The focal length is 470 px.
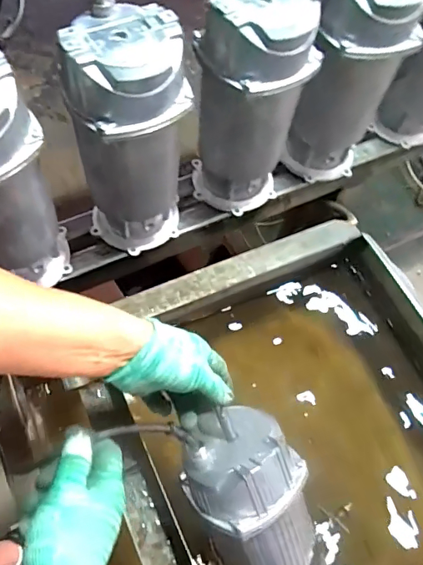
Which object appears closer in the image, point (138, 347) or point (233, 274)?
point (138, 347)

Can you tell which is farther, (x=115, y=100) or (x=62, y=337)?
(x=115, y=100)

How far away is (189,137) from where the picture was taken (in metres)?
0.771

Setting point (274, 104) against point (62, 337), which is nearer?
point (62, 337)

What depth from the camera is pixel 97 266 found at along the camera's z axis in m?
0.665

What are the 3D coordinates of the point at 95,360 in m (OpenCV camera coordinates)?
(-0.101, 0.068, 0.401)

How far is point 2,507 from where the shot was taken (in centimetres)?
114.4

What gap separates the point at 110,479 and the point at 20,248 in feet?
0.930

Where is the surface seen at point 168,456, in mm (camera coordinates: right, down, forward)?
(-58, 235, 629)

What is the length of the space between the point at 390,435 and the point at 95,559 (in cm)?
57.1

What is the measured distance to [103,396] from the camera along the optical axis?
57.4cm

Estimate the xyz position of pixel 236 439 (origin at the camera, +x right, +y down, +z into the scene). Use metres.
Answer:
(0.028, 0.177, 0.527)

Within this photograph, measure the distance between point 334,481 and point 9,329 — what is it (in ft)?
2.068

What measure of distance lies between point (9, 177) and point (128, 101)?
0.138 m

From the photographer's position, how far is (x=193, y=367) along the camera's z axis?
43.5cm

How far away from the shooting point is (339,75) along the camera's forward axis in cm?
60.2

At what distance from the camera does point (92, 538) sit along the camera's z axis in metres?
0.357

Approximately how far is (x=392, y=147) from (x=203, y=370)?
23.76 inches

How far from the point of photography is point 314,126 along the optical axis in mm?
687

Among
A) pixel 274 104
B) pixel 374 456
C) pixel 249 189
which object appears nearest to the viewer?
pixel 274 104

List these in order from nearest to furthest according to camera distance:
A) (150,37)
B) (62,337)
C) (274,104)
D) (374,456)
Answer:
(62,337) → (150,37) → (274,104) → (374,456)

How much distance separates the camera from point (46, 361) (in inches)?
14.93

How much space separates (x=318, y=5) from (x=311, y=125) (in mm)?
190
